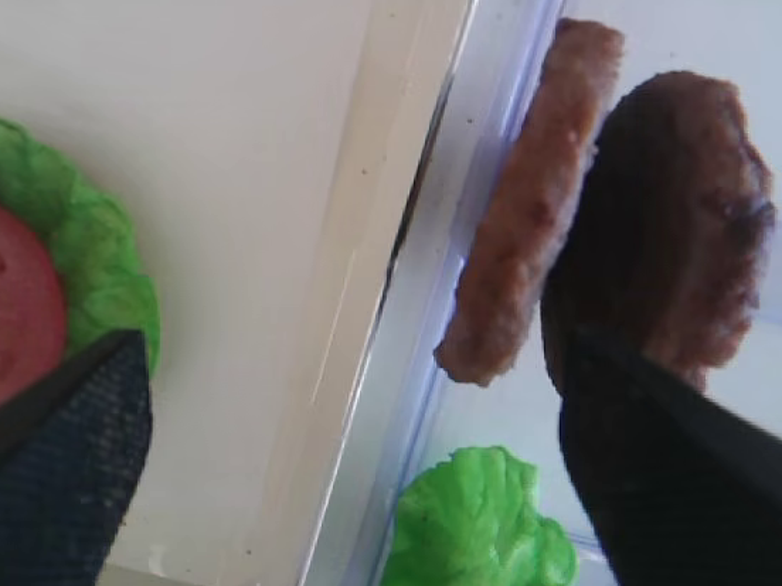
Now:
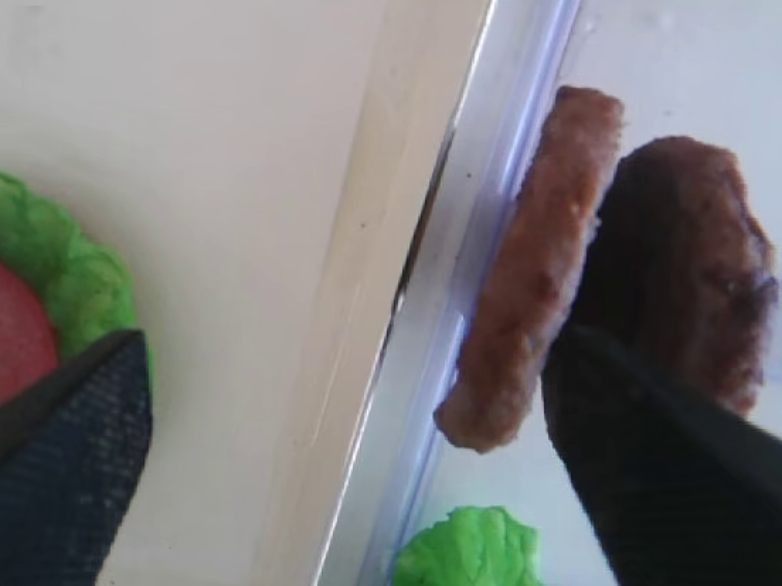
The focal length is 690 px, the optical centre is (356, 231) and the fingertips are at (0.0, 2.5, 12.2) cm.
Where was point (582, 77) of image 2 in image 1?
[583, 13]
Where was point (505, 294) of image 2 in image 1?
[502, 223]
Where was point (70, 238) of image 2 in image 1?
[72, 184]
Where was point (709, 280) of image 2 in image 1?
[706, 206]
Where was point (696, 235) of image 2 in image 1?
[694, 163]
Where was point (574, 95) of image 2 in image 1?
[574, 27]
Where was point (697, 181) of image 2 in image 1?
[697, 111]
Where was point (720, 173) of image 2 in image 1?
[720, 103]
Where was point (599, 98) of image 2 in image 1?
[599, 29]
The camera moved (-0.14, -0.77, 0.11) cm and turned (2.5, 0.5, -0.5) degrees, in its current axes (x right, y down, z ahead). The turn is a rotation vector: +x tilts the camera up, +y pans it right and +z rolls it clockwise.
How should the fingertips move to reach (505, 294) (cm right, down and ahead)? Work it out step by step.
Match in image 1: (502, 223)
Lens distortion: small
With the camera's turn undone = (502, 223) rotated by (-2.5, -0.5, 0.5) degrees = (496, 254)
Disparity in y = 254 - 294 = -40 px
Pixels from centre = 254 - 231 = 23 px
Depth = (focal length * move down - pixels from centre * move ahead) / disparity = (690 * (-0.77) - 23 * 0.11) / (-40) = (-531.3 - 2.53) / (-40) = -533.83 / (-40) = 13.3 cm
Right of the camera = (x - centre x) * depth / focal length = (505 - 356) * 13.3 / 690 = 2.9 cm
Down from the camera = (y - centre y) * depth / focal length = (294 - 231) * 13.3 / 690 = 1.2 cm
From the fingertips = (right, down, depth) - fingertips = (2.9, 1.2, 13.3) - (0.0, 2.5, 12.2) = (2.9, -1.3, 1.1) cm
If I closed now, would that point be between the fingertips? maybe
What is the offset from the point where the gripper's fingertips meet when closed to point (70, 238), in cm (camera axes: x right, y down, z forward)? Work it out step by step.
Match in image 1: (72, 184)
Lens distortion: small
With the camera's turn undone = (72, 184) rotated by (-2.5, -0.5, 0.5) degrees = (66, 212)
Disparity in y = 212 - 238 = -26 px
Pixels from centre = 212 - 231 = -19 px
Depth = (focal length * move down - pixels from centre * move ahead) / disparity = (690 * (-0.77) - (-19) * 0.11) / (-26) = (-531.3 - (-2.09)) / (-26) = -529.21 / (-26) = 20.4 cm
Right of the camera = (x - centre x) * depth / focal length = (70 - 356) * 20.4 / 690 = -8.5 cm
Down from the camera = (y - centre y) * depth / focal length = (238 - 231) * 20.4 / 690 = 0.2 cm
From the fingertips = (right, down, depth) - fingertips = (-8.5, 0.2, 20.4) - (0.0, 2.5, 12.2) = (-8.5, -2.3, 8.2) cm
If I closed now, would that point be between the fingertips? no
